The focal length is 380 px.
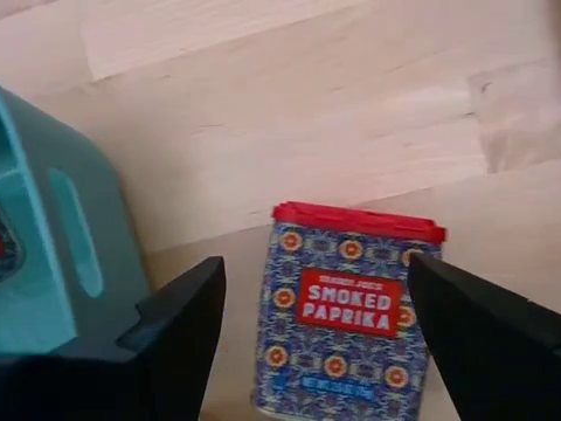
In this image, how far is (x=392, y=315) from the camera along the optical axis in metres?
0.141

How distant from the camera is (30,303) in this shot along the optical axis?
20.6cm

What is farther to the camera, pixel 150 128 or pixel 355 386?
pixel 150 128

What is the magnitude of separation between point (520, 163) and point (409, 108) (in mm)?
58

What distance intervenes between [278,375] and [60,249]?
0.089m

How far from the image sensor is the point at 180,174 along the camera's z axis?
0.198m

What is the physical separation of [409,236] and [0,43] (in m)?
0.238

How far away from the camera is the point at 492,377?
0.072 m

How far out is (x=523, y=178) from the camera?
0.584ft

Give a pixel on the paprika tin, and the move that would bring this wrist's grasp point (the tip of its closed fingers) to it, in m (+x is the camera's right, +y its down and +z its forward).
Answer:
(346, 311), offset (0.014, 0.019, 0.034)

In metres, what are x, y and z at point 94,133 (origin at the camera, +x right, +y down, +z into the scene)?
(-0.101, -0.041, 0.204)

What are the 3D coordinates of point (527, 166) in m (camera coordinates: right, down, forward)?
(0.117, -0.021, 0.178)

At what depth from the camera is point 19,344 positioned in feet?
0.679

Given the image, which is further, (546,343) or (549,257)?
(549,257)

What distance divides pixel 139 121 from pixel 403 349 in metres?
0.168

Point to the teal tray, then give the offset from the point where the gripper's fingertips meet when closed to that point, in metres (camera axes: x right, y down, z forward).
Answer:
(50,234), offset (-0.083, -0.012, 0.010)

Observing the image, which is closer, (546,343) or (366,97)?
(546,343)

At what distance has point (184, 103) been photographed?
7.78 inches

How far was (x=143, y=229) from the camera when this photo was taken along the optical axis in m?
0.201
